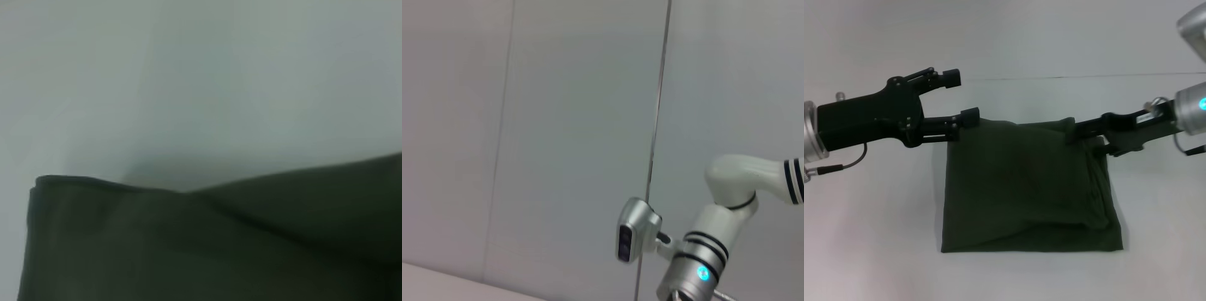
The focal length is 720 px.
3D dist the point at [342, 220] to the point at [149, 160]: 5.6 inches.
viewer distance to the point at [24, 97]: 18.8 inches.
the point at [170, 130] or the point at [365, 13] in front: The point at [365, 13].
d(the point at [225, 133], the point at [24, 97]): 7.1 inches.
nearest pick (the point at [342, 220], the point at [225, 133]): The point at [342, 220].
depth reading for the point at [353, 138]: 12.0 inches.
